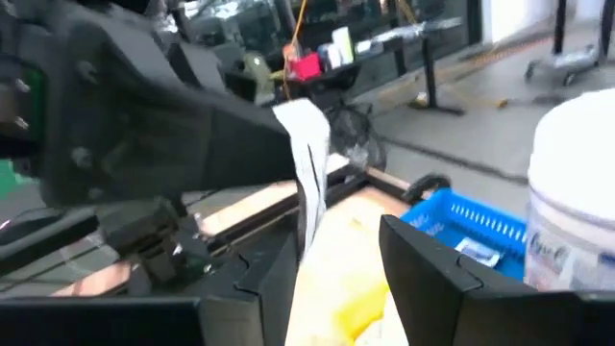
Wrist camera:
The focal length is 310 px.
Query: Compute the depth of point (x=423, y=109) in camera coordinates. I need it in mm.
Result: 3287 millimeters.
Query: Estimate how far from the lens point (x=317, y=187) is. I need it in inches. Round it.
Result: 4 inches.
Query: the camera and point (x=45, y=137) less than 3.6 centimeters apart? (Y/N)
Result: N.
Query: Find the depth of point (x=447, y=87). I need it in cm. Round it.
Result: 367 centimeters.
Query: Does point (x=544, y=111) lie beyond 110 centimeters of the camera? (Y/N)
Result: Y.
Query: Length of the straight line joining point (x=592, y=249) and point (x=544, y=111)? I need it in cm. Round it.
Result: 296 centimeters.
